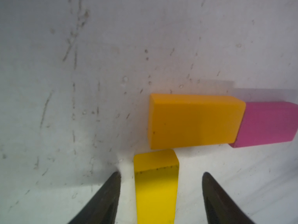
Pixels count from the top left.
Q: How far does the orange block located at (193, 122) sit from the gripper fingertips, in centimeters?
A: ~4.8 cm
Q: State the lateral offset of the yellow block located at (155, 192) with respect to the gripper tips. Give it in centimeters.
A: Left: 0.5 cm
